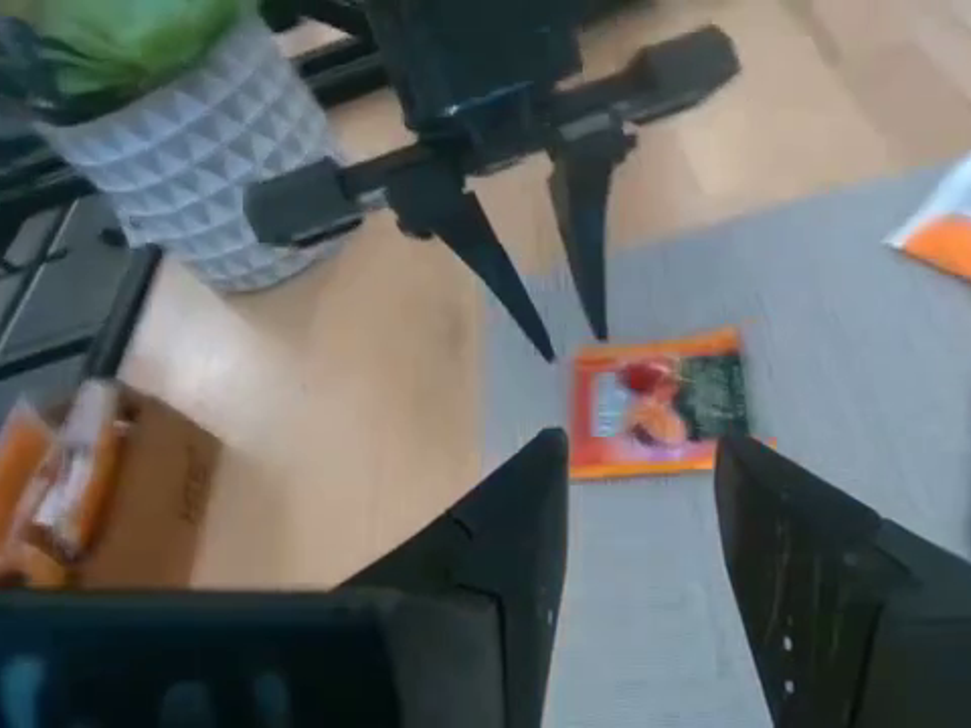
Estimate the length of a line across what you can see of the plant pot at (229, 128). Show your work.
Real span ≈ 13.0 cm
Opposite edges: (122, 222), (326, 118)
Apparent span = √((326 - 122)² + (222 - 118)²) = 229 px
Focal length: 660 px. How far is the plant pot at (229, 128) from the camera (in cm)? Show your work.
Depth = focal length × real span / apparent span = 660 × 13.0 / 229 = 37.5 cm
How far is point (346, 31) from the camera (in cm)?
51.5
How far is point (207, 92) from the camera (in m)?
0.332
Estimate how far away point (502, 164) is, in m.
0.235
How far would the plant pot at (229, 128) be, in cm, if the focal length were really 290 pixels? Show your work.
Depth = focal length × real span / apparent span = 290 × 13.0 / 229 = 16.5 cm
